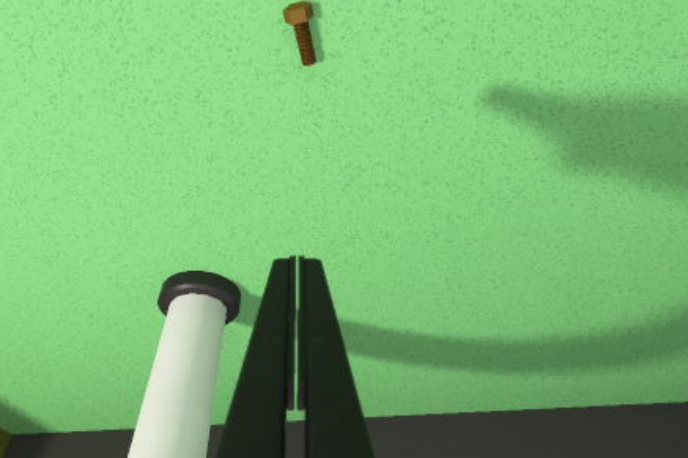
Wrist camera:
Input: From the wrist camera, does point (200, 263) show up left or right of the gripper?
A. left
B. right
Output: A
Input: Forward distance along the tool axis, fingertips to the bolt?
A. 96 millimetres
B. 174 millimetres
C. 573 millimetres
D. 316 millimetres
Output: B
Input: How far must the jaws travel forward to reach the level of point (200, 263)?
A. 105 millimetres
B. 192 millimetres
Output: B
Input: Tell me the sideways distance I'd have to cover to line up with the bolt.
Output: Right 1 millimetre
